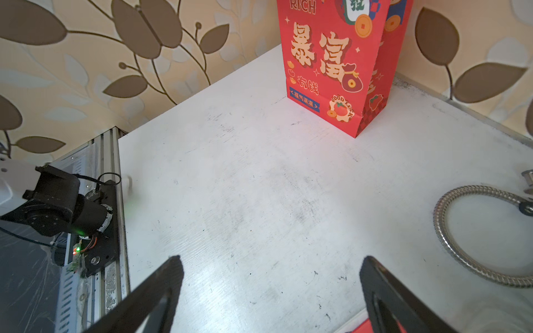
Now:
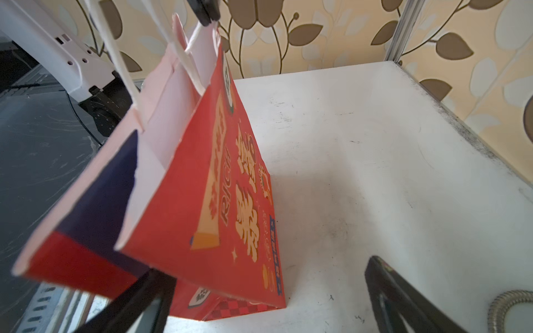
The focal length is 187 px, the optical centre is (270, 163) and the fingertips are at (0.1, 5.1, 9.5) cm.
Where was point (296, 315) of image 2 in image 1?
[292, 303]
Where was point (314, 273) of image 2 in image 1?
[295, 260]
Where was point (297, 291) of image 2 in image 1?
[286, 283]
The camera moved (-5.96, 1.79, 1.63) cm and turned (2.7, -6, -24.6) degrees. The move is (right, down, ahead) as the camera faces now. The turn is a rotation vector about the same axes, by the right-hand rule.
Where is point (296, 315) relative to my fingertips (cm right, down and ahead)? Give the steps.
In image 1: (292, 303)
Lens distortion: small, but non-square pixels can throw off triangulation
Estimated depth ≈ 24.4 cm
Right of the camera ≈ 3.3 cm
Down from the camera ≈ 18.6 cm
From the fingertips = (right, down, depth) - fingertips = (3.3, 18.6, 24.4) - (0.1, 5.1, 9.5) = (3.2, 13.5, 14.9) cm
Between the fingers? no
